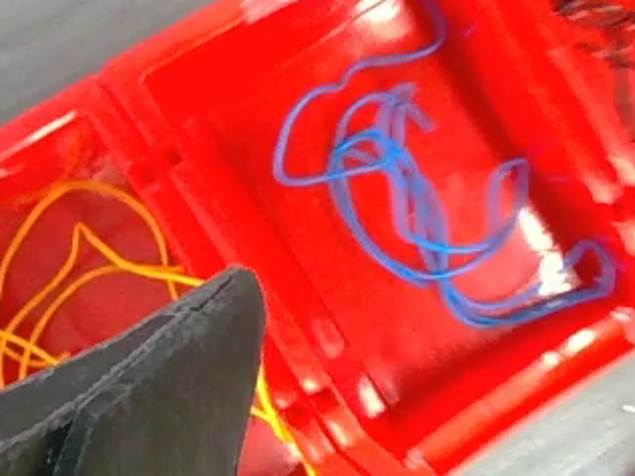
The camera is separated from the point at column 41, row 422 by 9.1 cm.
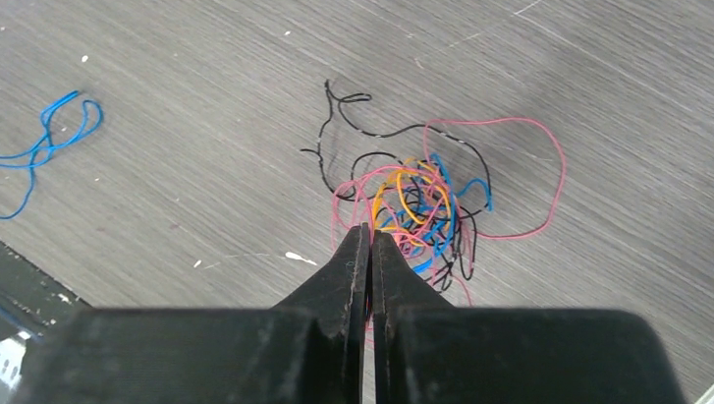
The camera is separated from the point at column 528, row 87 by 26.8 cm.
